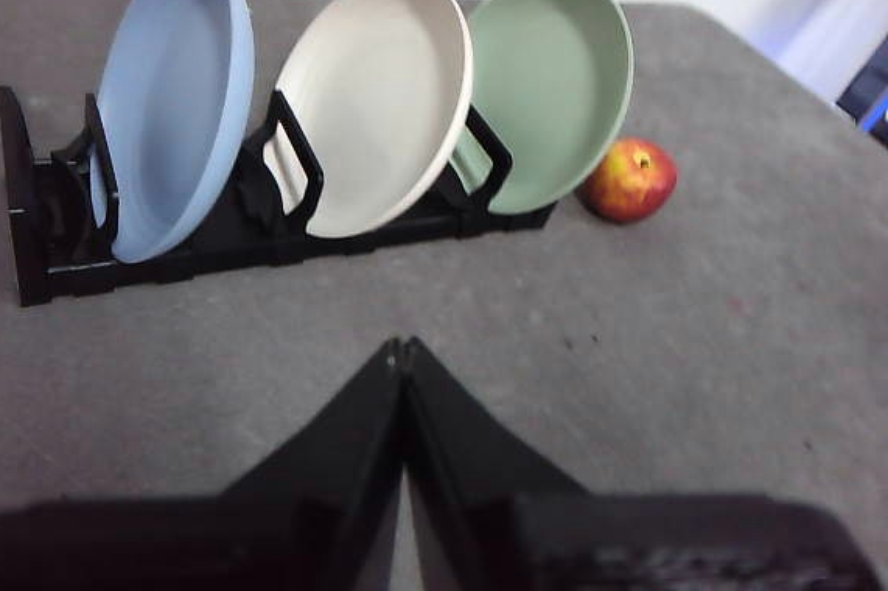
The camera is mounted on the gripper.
Q1. How far away along the pointing direction is the rack at (64, 257) from the gripper fingertips (metres)?
A1. 0.298 m

Q2. Determine whether the blue plate at (174, 97) is positioned to the right of the gripper in the frame. Yes or no?
A2. no

Q3. How far forward is the blue plate at (174, 97), measured from the fingertips along where the gripper points (metres)?
A3. 0.365 m

Q4. Sideways, where's the rack at (64, 257) compared to the fingertips (metres)?
A4. left: 0.210 m

